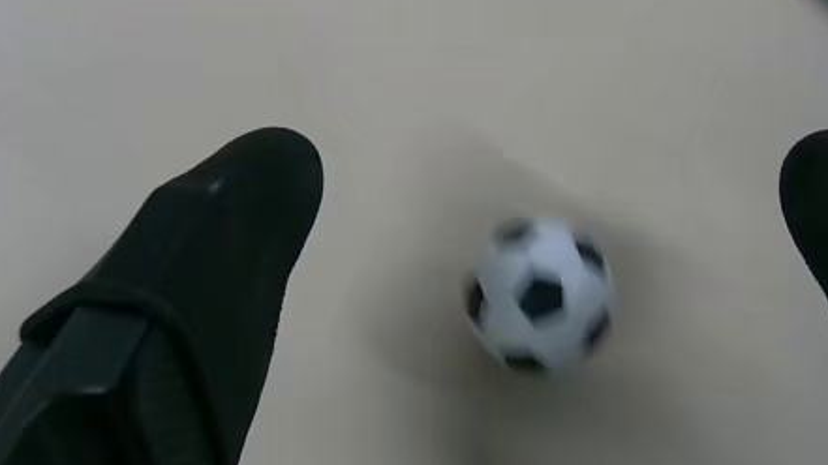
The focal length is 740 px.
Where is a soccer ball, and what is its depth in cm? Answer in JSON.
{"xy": [537, 287], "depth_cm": 11.1}
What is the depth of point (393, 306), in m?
0.122
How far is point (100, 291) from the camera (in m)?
0.063
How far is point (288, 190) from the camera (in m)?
0.098
